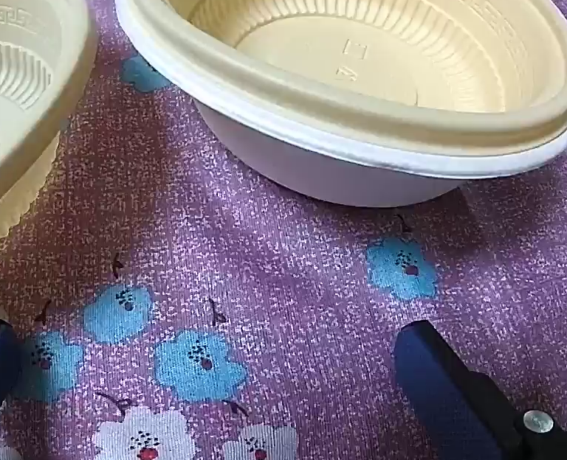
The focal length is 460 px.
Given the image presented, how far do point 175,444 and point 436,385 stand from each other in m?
0.06

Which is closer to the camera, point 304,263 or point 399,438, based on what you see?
point 399,438

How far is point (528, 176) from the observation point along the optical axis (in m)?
0.16

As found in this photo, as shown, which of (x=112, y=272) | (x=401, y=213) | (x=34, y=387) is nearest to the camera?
(x=34, y=387)

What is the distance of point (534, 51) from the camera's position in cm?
12.5

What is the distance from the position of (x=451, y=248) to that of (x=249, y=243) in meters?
0.06

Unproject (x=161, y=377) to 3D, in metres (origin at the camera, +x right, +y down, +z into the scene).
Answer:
(-0.029, 0.038, 0.107)

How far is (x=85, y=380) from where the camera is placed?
10.3 centimetres

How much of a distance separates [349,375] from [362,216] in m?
0.05

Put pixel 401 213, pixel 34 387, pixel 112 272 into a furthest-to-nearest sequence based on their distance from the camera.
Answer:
pixel 401 213
pixel 112 272
pixel 34 387

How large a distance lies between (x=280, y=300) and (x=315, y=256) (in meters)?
0.02

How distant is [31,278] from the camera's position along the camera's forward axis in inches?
4.50

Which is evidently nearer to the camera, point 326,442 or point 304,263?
point 326,442

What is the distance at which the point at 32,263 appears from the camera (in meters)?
0.12

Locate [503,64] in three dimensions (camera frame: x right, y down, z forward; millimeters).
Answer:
(81, -56, 141)

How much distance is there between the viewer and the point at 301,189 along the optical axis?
0.13 metres

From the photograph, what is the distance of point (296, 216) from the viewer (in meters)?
0.14

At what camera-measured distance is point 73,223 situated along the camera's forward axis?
4.93 inches

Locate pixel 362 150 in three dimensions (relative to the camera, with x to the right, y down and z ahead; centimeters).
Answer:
(1.5, -1.5, 8.4)

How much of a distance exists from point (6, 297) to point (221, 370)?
2.51 inches

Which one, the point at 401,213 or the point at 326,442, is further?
the point at 401,213

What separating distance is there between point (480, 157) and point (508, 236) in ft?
0.24

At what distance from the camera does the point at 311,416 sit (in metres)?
0.11
